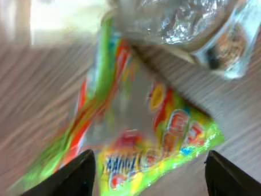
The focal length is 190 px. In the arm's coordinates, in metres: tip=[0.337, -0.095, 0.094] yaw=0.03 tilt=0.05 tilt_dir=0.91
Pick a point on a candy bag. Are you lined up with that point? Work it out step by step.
Candy bag: at (157, 144)
Where the gripper would land: (146, 86)
Gap right in the picture ≈ 0.010 m
Gap up in the picture ≈ -0.056 m
Picture right, in the arm's axes = (cos(yaw), sin(yaw)) = (cos(0.03), sin(0.03)) = (1.000, 0.030)
Picture up, in the arm's axes = (-sin(yaw), cos(yaw)) = (-0.030, 1.000)
Move = gap right × picture right + gap up × picture up = 0.010 × (1.000, 0.030) + (-0.056) × (-0.030, 1.000) = (0.012, -0.056) m
Goal = tip + move = (0.337, -0.095) + (0.012, -0.056) = (0.349, -0.151) m
Distance to move = √(0.012² + (-0.056)²) = 0.057 m
Lined up (within 0.02 m)? 0.057 ≥ 0.02, so no
